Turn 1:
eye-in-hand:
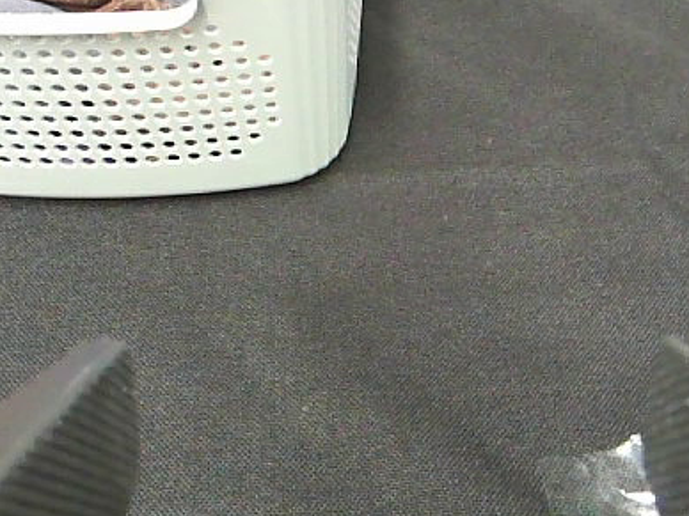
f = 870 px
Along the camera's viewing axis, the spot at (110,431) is 0.11m out.
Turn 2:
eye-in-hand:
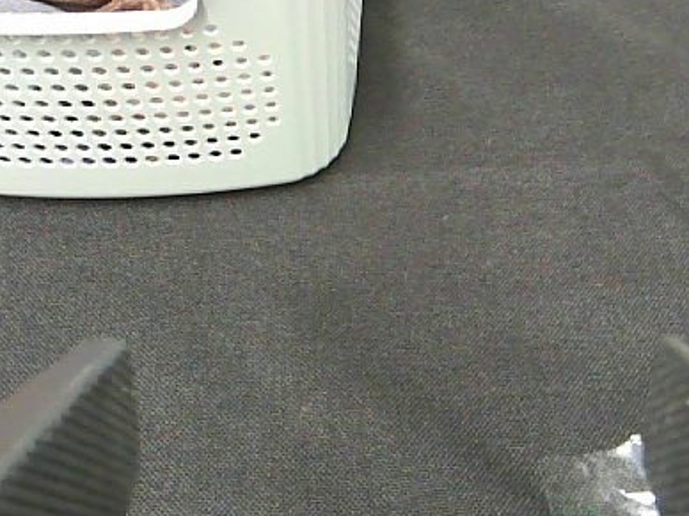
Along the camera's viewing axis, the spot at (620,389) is 0.39m out.
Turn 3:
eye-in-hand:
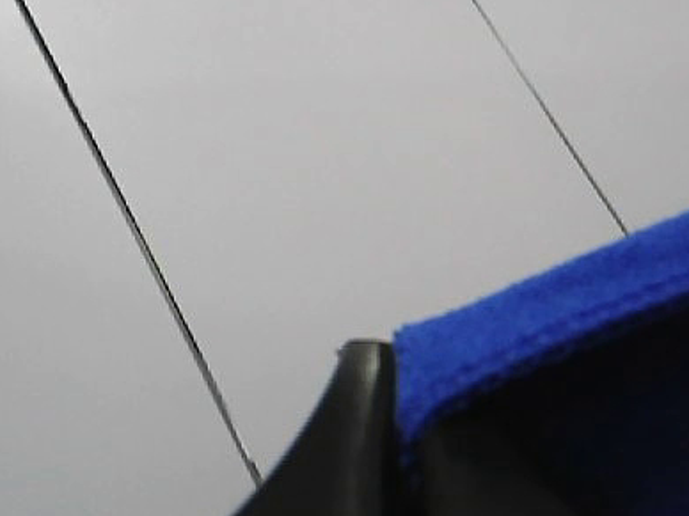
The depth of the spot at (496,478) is 0.08m.
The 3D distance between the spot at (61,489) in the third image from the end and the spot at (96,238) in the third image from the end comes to 0.37m.
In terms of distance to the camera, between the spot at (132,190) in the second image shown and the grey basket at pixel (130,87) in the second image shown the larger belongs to the spot at (132,190) in the second image shown.
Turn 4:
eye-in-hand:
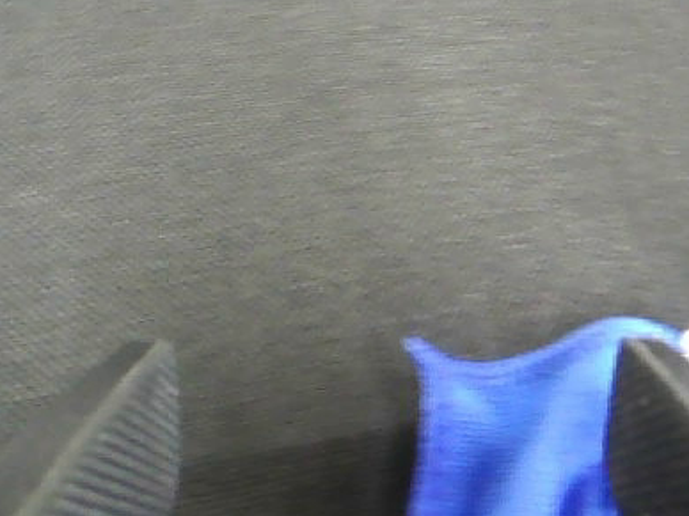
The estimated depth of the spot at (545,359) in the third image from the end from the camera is 0.40m.
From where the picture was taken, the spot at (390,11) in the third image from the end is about 0.55m away.
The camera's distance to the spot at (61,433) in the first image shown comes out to 0.10m.
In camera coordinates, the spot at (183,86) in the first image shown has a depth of 0.40m.
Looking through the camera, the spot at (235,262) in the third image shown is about 0.65m away.
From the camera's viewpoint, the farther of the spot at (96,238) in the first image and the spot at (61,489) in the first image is the spot at (96,238) in the first image.
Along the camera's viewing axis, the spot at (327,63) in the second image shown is 0.41m out.
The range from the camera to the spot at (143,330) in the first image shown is 0.42m.
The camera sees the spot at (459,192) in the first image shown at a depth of 0.46m.
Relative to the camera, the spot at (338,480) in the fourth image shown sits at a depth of 0.18m.
